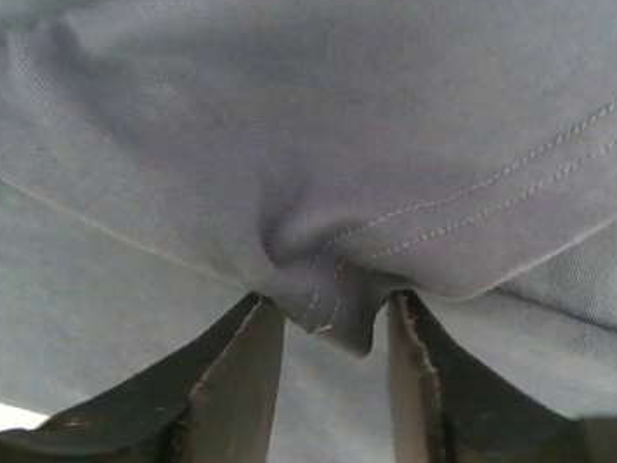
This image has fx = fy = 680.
(1) Please report the distance between the lens and the spot at (309, 73). Use centimetres. A rough figure will do.
Solution: approx. 14 cm
(2) Depth check: is the spot at (578, 113) in front of the spot at (127, 274) from the camera's point of view?
Solution: yes
(3) Please report the distance between the lens and the spot at (259, 13). Use centimetres. A rough figure will do.
Solution: approx. 13 cm
(4) From the camera, how far is the spot at (194, 316)? Use centimetres. A rough figure will do.
Solution: approx. 17 cm
(5) If I'm looking through this camera, how far away is the spot at (253, 276)? Use centimetres. A rough figure will do.
Solution: approx. 15 cm
(6) How far does the spot at (314, 257) lie from the point of view of this shot? Use centimetres. A rough figure will do.
Solution: approx. 15 cm
